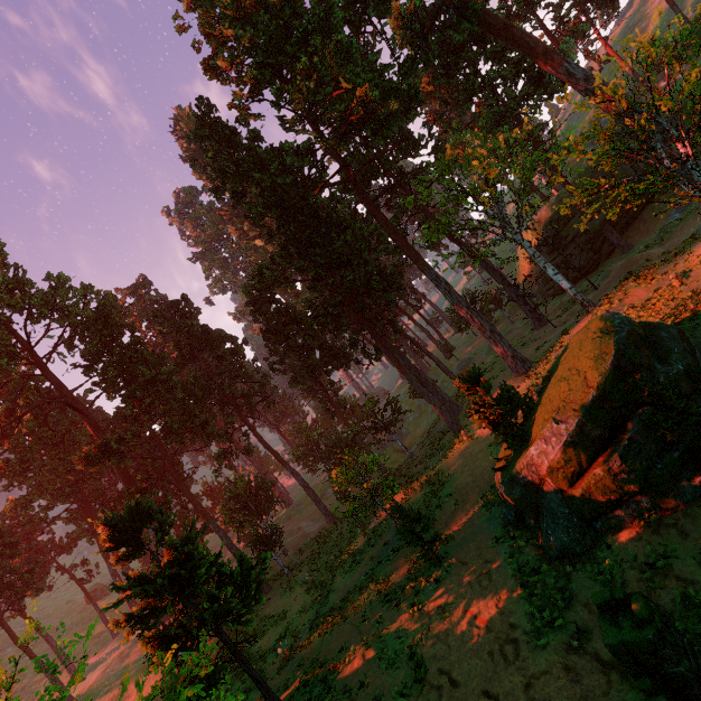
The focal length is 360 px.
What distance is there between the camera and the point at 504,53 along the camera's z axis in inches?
1252

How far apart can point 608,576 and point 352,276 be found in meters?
21.8

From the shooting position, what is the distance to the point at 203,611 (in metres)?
13.4

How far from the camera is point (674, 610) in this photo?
862 cm

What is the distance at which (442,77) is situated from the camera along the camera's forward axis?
3363 cm

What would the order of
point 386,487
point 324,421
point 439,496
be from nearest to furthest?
point 386,487 → point 439,496 → point 324,421

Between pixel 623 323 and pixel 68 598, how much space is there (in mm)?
100407

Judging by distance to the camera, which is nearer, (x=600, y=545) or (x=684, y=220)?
(x=600, y=545)

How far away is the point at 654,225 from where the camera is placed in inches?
1274

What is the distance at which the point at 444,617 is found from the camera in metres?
13.9

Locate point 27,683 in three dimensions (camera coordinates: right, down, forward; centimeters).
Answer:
(-4403, 4543, 4861)

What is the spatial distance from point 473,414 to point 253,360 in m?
33.2

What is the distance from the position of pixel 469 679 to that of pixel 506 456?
25.8 ft

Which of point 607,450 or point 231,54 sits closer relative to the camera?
point 607,450

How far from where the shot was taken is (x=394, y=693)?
12573mm

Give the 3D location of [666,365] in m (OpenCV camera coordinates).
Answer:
(10.02, 0.49, 11.33)

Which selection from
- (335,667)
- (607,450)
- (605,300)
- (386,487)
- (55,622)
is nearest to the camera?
(607,450)

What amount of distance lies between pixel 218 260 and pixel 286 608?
60.7m

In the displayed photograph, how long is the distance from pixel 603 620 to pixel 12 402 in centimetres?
5734

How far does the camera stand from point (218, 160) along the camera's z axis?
33693 millimetres

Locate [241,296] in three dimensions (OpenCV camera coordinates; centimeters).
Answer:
(-1998, -987, 6563)

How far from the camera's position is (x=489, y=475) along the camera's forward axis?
19929 millimetres

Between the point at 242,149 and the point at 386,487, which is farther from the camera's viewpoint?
the point at 242,149
